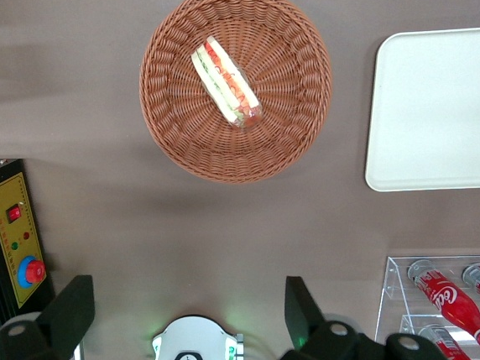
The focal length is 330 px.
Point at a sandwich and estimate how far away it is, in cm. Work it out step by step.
Position in the image: (226, 82)
Opposite edges: (209, 93), (241, 72)
Apparent span = √((241 - 209)² + (93 - 72)²) = 38 px
Real span ≈ 5.2 cm
Depth = focal length · real span / apparent span = 330 · 5.2 / 38 = 45.2 cm
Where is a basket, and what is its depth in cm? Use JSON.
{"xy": [281, 134], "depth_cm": 55.4}
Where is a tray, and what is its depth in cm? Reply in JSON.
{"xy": [432, 113], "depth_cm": 54.7}
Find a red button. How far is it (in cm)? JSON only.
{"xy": [35, 272], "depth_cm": 60.3}
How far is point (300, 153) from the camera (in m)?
0.523
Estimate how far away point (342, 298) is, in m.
0.679
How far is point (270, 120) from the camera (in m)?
0.549
